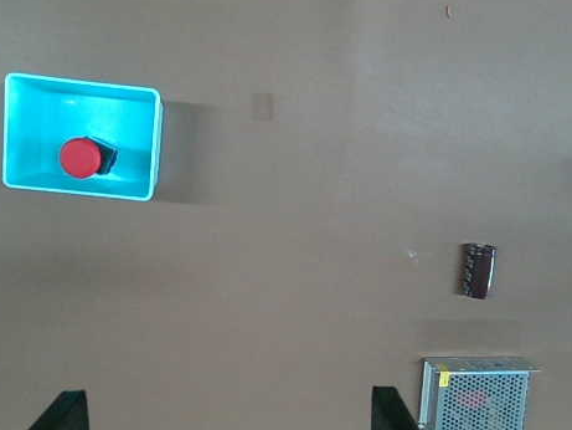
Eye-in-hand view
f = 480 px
Prompt: Which way and how far, horizontally and vertically, to line the fingers up with the red cap (centimeters)?
Response: left by 16.2 cm, then up by 9.1 cm

Prompt: Ignoring left-right and up-down, how far ahead of the fingers along the gripper's pointing direction is the red cap (centimeters)?
Response: 29.7 cm

